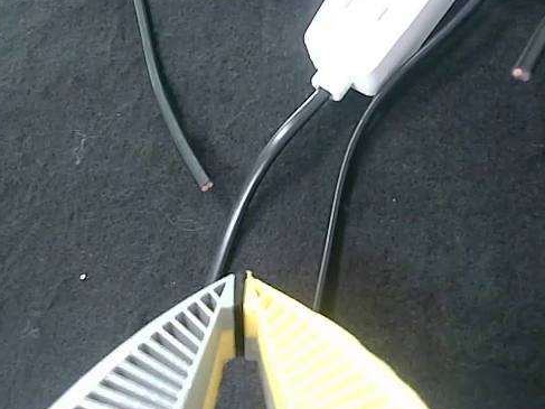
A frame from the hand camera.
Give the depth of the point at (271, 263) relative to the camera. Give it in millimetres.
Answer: 162
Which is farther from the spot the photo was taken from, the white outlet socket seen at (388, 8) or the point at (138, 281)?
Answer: point at (138, 281)
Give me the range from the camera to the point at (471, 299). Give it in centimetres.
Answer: 14.2
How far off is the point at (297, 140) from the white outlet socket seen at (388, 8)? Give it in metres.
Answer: 0.049
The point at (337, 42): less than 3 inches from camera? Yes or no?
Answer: No
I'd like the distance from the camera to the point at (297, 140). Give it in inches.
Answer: 6.7
